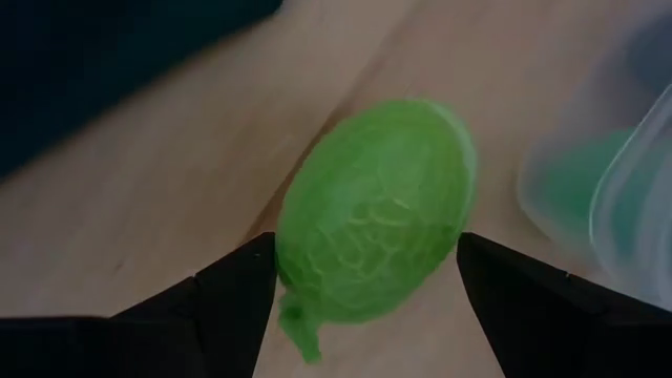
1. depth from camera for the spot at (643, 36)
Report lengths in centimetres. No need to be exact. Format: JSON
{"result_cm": 14}
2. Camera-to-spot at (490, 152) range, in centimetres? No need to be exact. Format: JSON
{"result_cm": 14}
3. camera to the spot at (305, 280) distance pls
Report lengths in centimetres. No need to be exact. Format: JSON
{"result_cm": 9}
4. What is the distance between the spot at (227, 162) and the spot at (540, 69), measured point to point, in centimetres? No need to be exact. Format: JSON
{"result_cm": 13}
